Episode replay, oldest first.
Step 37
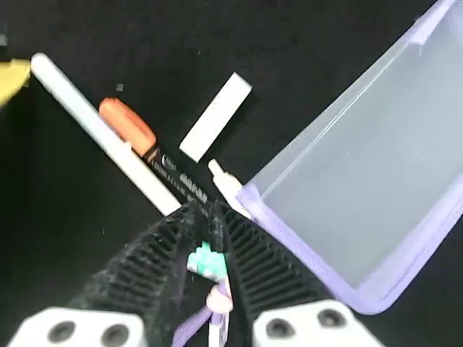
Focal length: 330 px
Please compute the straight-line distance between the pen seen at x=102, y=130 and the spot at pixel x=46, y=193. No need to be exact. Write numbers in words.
Six centimetres
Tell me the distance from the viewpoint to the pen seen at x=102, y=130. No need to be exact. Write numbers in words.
Twenty-two centimetres
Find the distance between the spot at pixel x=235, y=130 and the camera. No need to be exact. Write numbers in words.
Twenty-four centimetres
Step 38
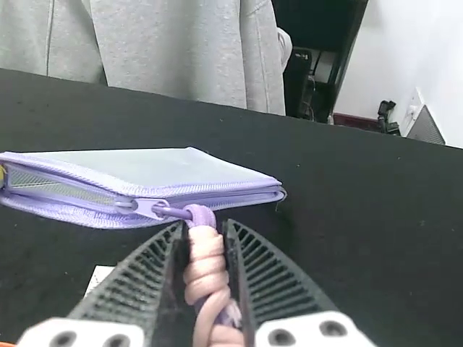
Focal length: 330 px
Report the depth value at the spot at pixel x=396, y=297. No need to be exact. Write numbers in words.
Twenty-six centimetres
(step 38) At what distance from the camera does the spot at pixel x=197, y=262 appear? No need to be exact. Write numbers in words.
Twelve centimetres
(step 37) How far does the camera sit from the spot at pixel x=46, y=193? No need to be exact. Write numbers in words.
Twenty-three centimetres
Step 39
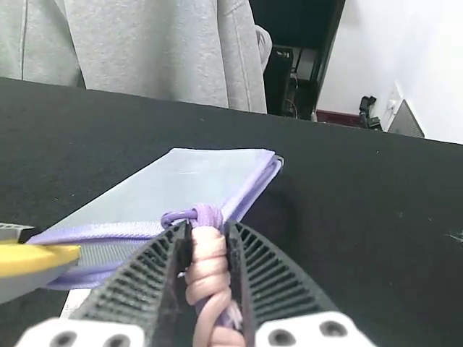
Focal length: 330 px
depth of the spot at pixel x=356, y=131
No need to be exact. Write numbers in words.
Forty-six centimetres
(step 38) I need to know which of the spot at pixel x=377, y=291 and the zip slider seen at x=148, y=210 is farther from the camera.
The spot at pixel x=377, y=291
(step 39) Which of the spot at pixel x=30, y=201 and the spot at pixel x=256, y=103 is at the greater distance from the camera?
The spot at pixel x=256, y=103
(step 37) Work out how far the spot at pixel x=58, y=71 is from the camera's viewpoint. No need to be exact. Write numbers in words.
Twenty-two centimetres
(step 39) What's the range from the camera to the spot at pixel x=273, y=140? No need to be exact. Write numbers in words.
Forty-four centimetres
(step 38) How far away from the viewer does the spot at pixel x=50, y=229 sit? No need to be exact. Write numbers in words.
Thirty-one centimetres
